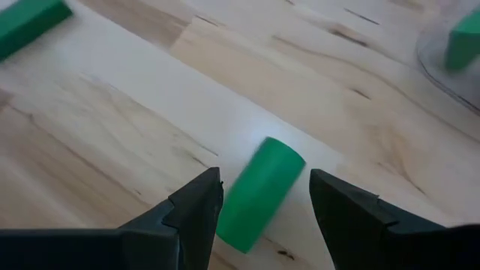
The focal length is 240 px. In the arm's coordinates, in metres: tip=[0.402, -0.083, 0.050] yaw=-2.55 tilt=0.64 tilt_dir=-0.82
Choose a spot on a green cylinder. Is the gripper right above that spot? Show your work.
Green cylinder: pixel (258, 193)
Where the gripper would land: (268, 182)
Gap right in the picture ≈ -0.006 m
Gap up in the picture ≈ -0.006 m
Picture right, in the arm's axes = (cos(yaw), sin(yaw)) = (cos(-2.55), sin(-2.55)) = (-0.830, -0.558)
Picture up, in the arm's axes = (-sin(yaw), cos(yaw)) = (0.558, -0.830)
Move = gap right × picture right + gap up × picture up = -0.006 × (-0.830, -0.558) + (-0.006) × (0.558, -0.830) = (0.002, 0.008) m
New position = tip + move = (0.402, -0.083) + (0.002, 0.008) = (0.404, -0.075) m
Length of the move = √(0.002² + 0.008²) = 0.008 m
Lined up (within 0.02 m)? 0.008 < 0.02, so yes
